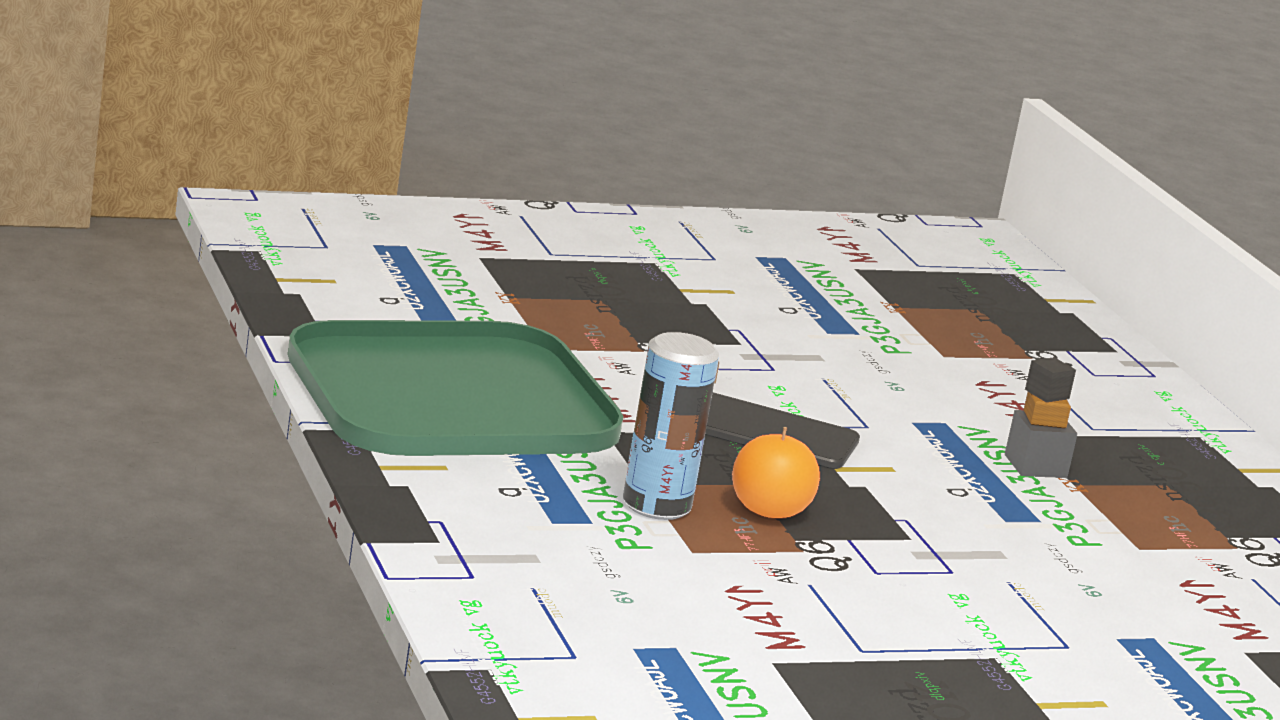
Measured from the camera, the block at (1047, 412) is 7.7 feet away.
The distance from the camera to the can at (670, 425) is 7.0 feet.
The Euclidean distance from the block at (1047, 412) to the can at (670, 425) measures 1.2 feet.
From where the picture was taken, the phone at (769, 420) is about 7.7 feet away.
